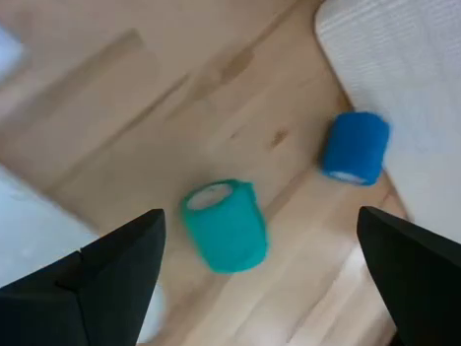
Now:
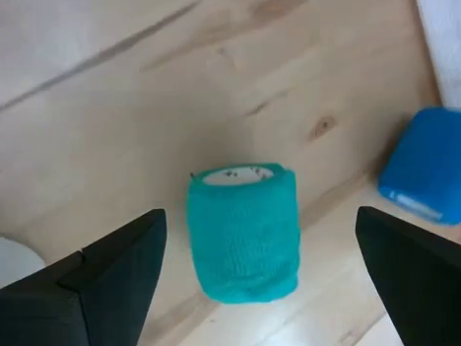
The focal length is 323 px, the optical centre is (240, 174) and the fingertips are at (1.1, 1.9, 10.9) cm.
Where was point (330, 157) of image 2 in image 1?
[287, 156]
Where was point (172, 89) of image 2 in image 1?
[180, 132]
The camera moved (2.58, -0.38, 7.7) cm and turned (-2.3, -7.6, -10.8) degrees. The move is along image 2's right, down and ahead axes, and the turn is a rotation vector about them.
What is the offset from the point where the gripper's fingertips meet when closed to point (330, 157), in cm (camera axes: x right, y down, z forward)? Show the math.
Match in image 1: (287, 156)
Lens distortion: small
Corrected for the turn = (287, 156) rotated by (2.3, 7.6, 10.8) degrees = (336, 156)
Parallax in x = 336 - 330 = 6 px, too small to triangulate
Estimated depth ≈ 18.2 cm
Right of the camera = (x - centre x) · depth / focal length = (330 - 240) · 18.2 / 323 = 5.1 cm
Down from the camera = (y - centre y) · depth / focal length = (157 - 174) · 18.2 / 323 = -1.0 cm
Offset = (right, down, depth) - fingertips = (5.1, -1.0, 18.2) - (1.1, 1.9, 10.9) = (4.0, -2.9, 7.3) cm
Between the fingers? no
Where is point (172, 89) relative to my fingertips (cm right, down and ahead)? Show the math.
Match in image 1: (180, 132)
Lens distortion: small
Corrected for the turn = (180, 132) rotated by (2.3, 7.6, 10.8) degrees = (233, 113)
Parallax in x = 233 - 172 = 61 px
Pixels from centre = 233 - 240 = -7 px
Depth = (focal length · move right - pixels from centre · move ahead) / parallax = (323 · 2.58 - (-7) · 7.7) / 61 = (833.34 - (-53.9)) / 61 = 887.24 / 61 = 14.5 cm
Right of the camera = (x - centre x) · depth / focal length = (172 - 240) · 14.5 / 323 = -3.1 cm
Down from the camera = (y - centre y) · depth / focal length = (89 - 174) · 14.5 / 323 = -3.8 cm
Offset = (right, down, depth) - fingertips = (-3.1, -3.8, 14.5) - (1.1, 1.9, 10.9) = (-4.2, -5.7, 3.6) cm
Between the fingers? no
